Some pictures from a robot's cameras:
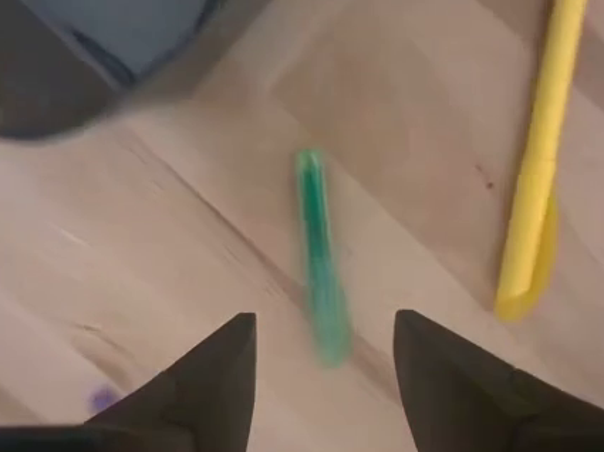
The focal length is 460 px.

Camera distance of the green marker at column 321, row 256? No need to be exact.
7 inches
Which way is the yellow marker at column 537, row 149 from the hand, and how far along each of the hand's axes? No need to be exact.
3 inches to the right; 1 inch up; 3 inches forward
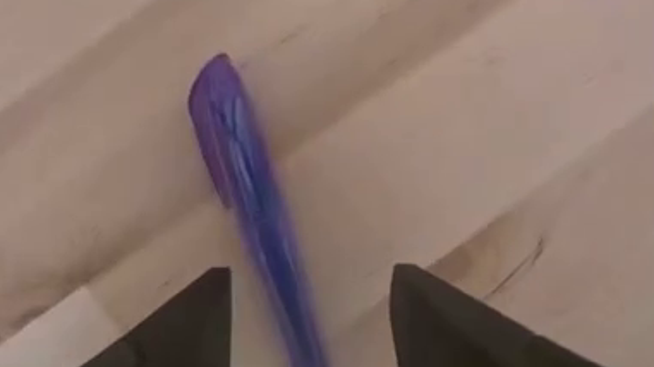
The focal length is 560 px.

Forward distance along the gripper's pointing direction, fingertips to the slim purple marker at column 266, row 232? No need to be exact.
1 inch
